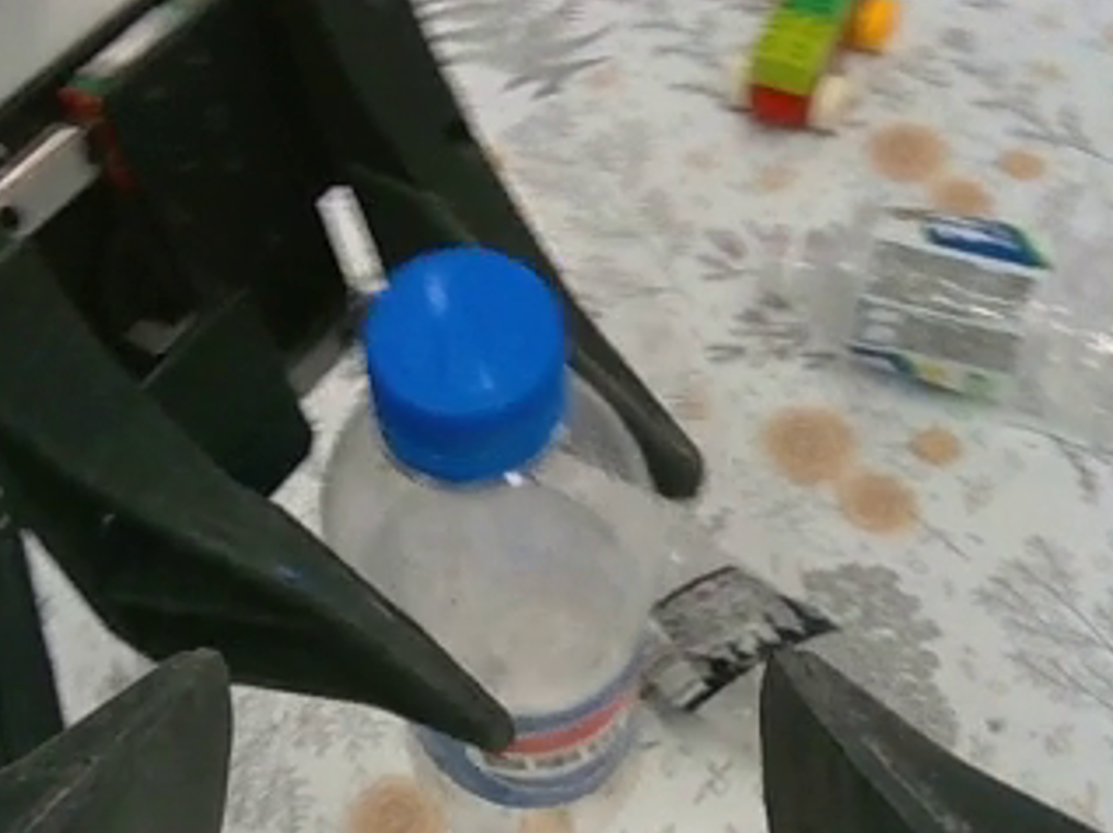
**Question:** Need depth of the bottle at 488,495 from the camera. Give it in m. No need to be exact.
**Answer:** Somewhere near 0.22m.

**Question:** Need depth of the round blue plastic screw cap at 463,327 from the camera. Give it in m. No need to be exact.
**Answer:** Somewhere near 0.20m.

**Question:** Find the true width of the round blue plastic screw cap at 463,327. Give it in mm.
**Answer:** Somewhere near 28mm.

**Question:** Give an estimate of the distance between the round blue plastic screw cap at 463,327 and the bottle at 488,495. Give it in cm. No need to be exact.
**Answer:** I'd say 3cm.

